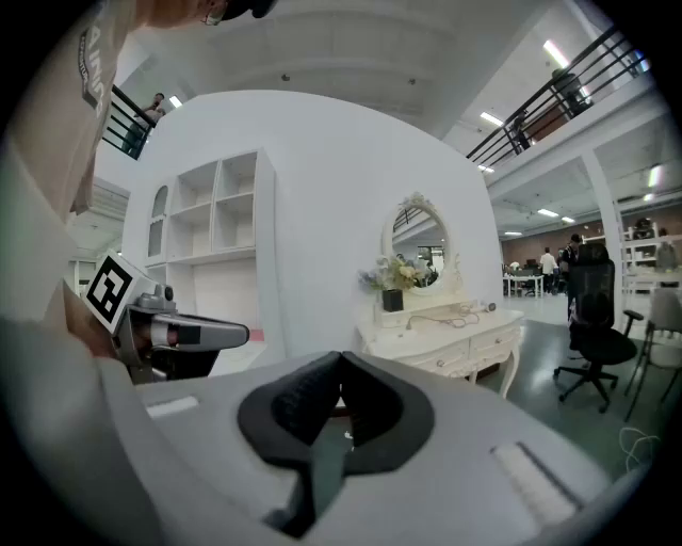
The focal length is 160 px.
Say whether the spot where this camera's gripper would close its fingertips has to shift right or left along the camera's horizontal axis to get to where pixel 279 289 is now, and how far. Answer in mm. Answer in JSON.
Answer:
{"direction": "left", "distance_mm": 405}

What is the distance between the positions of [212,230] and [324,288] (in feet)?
2.550

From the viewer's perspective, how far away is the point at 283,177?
1040mm

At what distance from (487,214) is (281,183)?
1.761m

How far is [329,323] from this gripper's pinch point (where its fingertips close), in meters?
0.968

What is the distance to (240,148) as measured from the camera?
101.7 centimetres

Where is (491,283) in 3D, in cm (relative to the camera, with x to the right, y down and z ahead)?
(129.5, 9.7, 109.9)

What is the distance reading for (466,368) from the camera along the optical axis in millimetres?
623

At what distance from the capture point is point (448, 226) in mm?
1054

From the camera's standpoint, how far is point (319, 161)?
1054mm

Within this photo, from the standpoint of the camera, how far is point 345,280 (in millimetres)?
1043

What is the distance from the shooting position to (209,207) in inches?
32.61

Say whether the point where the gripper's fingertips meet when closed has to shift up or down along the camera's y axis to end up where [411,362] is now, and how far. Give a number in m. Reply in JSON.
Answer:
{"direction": "down", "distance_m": 0.315}

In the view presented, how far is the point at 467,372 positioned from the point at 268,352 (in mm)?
1048

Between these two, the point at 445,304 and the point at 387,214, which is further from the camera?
the point at 387,214

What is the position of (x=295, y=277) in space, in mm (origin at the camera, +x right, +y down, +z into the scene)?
(-303, 38, 1026)

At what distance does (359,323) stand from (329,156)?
123.3 centimetres

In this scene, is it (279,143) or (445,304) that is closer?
(445,304)

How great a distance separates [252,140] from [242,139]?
106 millimetres

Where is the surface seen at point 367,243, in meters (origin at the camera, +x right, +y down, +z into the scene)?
(0.166, -0.189, 1.059)

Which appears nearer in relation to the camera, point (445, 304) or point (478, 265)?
point (445, 304)

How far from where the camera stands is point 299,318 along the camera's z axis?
1018 mm

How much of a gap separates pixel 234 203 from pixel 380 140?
121.3 cm

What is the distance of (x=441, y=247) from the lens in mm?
1101

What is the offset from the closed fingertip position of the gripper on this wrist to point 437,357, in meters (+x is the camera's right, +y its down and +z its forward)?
(0.423, 0.323, 0.490)
